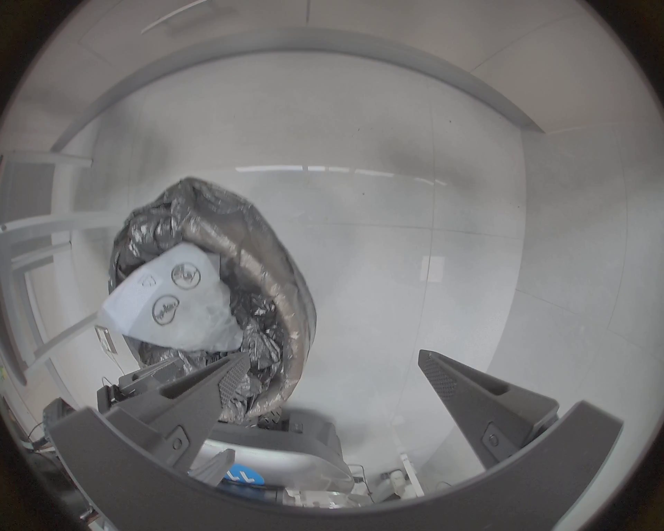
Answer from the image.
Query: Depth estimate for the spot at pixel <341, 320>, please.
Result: 16.9 in.
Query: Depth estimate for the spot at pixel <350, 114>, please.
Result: 12.8 in.
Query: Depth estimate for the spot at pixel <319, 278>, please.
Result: 15.8 in.
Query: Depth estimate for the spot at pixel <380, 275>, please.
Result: 16.4 in.
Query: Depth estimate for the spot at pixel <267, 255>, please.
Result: 5.6 in.
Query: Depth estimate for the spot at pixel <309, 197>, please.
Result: 14.2 in.
